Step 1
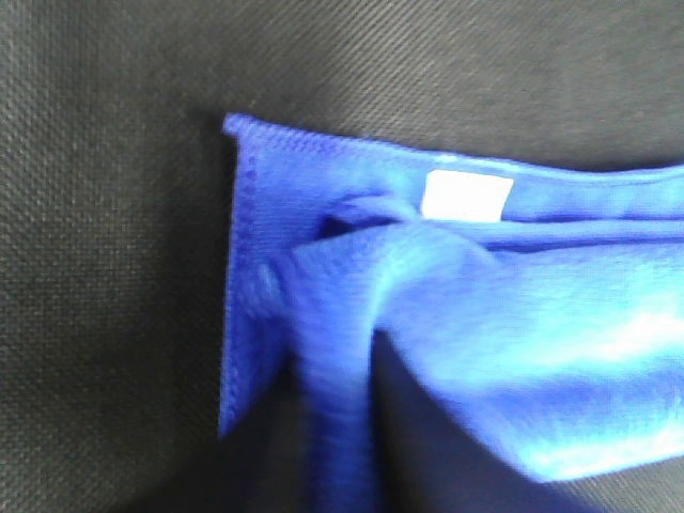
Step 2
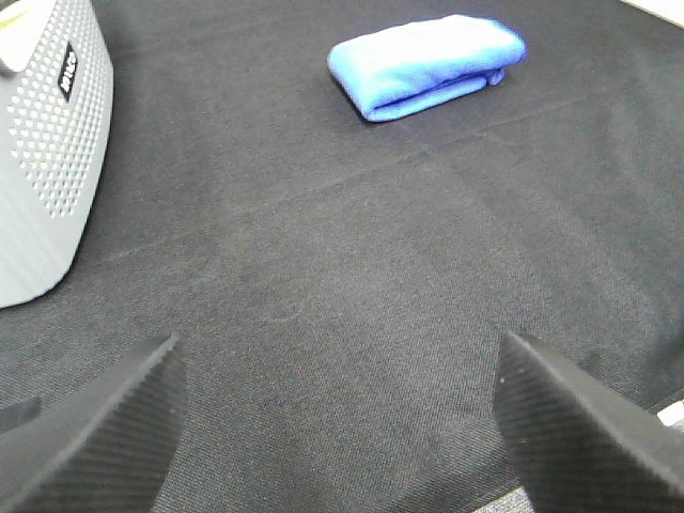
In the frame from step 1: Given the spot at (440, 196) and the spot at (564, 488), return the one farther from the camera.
spot at (440, 196)

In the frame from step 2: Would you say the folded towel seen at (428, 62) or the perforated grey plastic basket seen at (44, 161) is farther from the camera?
folded towel

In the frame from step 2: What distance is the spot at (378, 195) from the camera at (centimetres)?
48.2

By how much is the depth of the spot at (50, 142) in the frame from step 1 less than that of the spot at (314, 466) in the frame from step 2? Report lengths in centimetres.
21.2

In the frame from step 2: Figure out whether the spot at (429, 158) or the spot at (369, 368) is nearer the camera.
spot at (369, 368)

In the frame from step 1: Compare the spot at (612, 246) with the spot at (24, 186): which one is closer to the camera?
spot at (24, 186)

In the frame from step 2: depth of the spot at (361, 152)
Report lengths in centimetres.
51.7

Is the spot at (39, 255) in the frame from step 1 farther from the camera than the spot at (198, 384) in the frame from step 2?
no

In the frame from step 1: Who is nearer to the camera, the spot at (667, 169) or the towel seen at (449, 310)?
towel seen at (449, 310)

